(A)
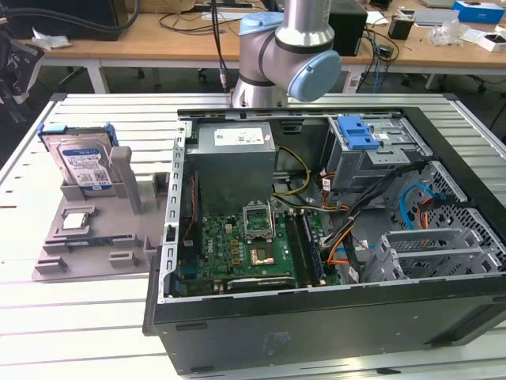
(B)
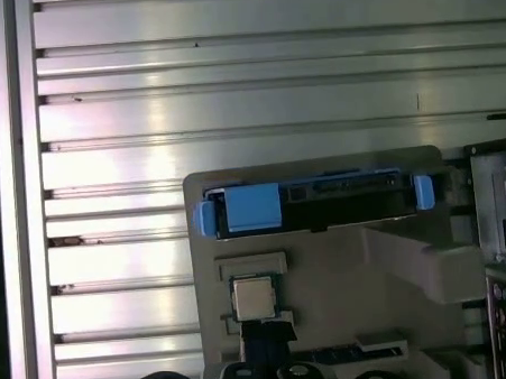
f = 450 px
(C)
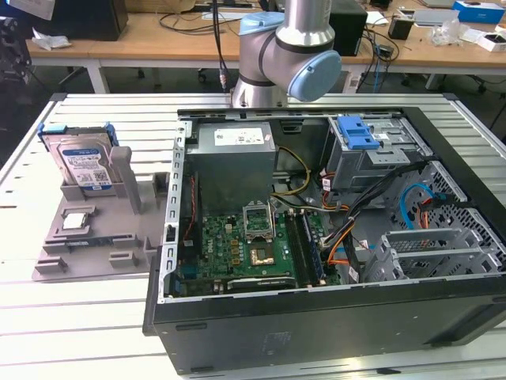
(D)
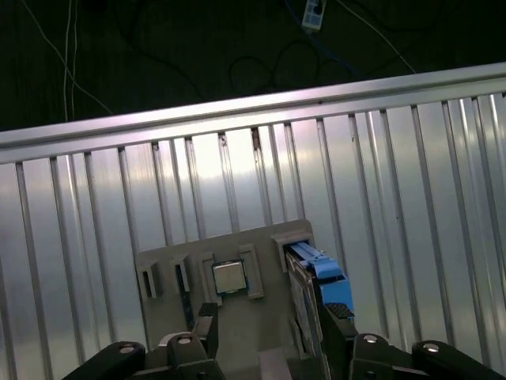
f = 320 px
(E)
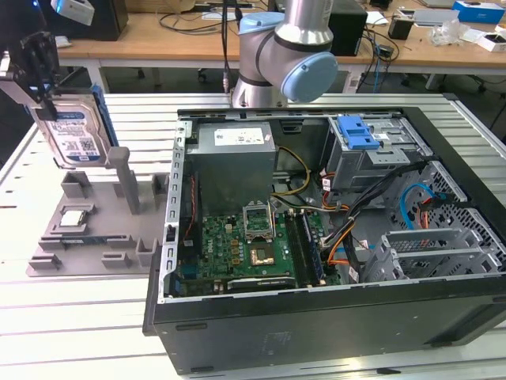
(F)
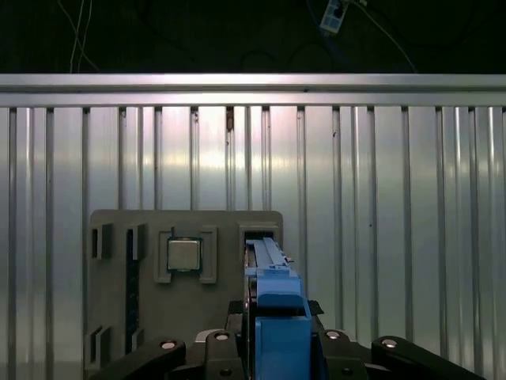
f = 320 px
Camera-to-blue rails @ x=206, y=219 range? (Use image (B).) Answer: Roughly 8.2 in.
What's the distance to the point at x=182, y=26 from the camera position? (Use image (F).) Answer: Roughly 46.7 in.
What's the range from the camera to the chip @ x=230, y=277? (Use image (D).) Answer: Roughly 13.8 in.
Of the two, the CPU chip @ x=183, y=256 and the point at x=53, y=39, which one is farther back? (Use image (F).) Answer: The point at x=53, y=39.
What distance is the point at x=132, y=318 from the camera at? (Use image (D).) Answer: Roughly 14.4 in.
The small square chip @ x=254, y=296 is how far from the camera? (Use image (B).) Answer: Roughly 14.0 in.
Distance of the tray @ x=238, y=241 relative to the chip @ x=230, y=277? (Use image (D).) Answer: Roughly 1.6 in.
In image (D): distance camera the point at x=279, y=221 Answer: Roughly 14.8 in.
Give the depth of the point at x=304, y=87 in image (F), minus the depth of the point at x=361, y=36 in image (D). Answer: -35.1 in.
